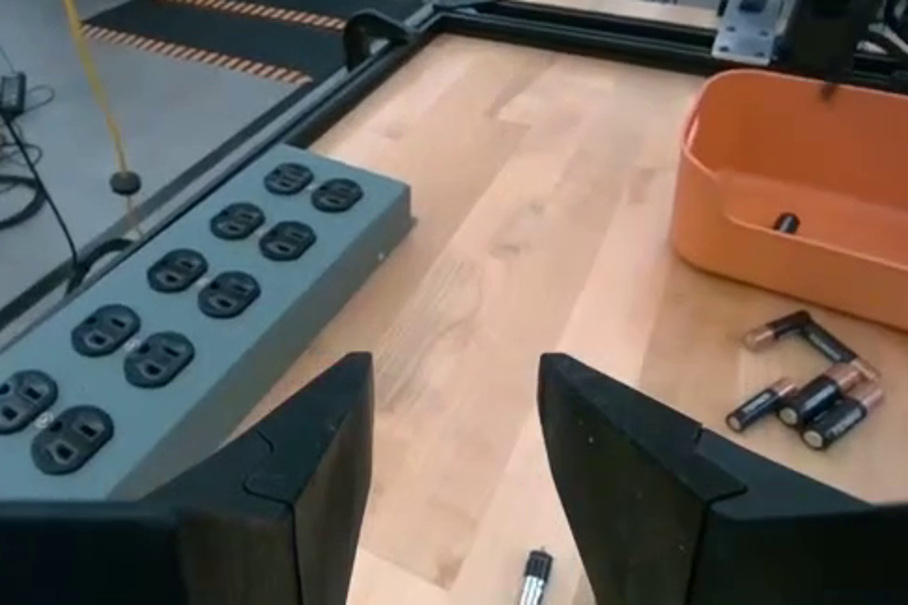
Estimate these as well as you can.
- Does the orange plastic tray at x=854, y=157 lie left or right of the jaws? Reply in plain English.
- Relative to the gripper, the orange plastic tray is on the right.
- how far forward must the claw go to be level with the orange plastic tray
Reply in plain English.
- In the gripper's forward direction, the gap from the tips to the orange plastic tray measures 31.0 cm.
